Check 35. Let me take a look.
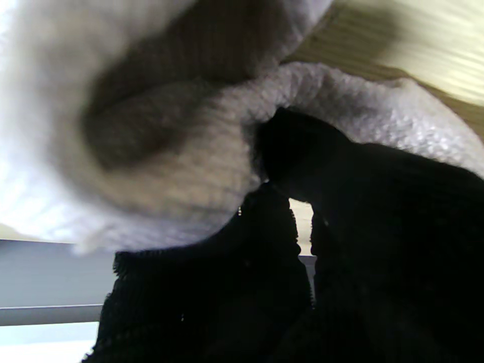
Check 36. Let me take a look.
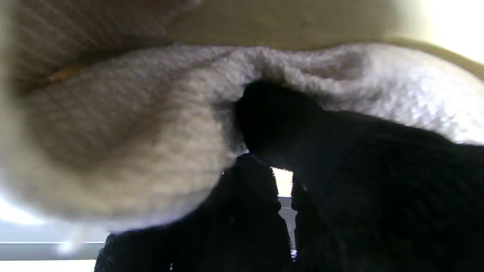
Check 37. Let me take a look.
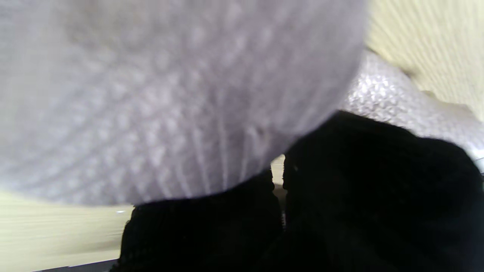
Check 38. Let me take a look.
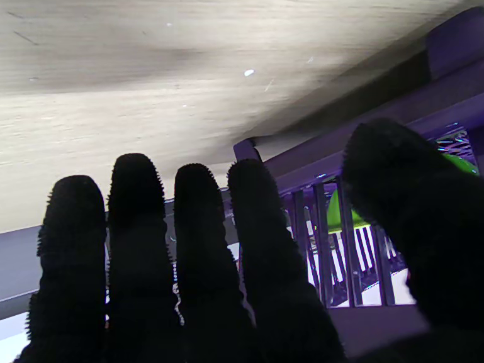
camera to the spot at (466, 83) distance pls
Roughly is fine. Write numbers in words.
Twenty-one centimetres
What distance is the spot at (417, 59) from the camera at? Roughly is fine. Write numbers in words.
Twenty-seven centimetres
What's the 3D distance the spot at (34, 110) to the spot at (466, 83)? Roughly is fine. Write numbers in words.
Twenty-three centimetres
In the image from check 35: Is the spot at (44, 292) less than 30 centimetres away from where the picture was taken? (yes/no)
No
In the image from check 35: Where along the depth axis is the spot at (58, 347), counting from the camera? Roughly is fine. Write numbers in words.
Forty-five centimetres
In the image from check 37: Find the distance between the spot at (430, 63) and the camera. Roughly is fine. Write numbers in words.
Eleven centimetres
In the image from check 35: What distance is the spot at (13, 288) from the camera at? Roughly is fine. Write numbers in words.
Forty-eight centimetres
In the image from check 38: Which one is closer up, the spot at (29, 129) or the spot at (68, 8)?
The spot at (68, 8)
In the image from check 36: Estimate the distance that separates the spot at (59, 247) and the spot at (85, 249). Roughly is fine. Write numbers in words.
Four centimetres
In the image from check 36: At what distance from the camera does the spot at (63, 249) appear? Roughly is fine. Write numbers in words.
Forty-two centimetres
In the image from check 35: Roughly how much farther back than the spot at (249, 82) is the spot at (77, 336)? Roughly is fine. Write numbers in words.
Thirty-seven centimetres
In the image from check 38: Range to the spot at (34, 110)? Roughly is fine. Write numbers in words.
Sixteen centimetres
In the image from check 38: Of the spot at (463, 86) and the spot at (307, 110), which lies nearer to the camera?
The spot at (463, 86)
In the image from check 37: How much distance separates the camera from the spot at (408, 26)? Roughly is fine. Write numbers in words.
Eight centimetres
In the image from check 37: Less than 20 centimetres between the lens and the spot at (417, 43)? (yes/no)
Yes
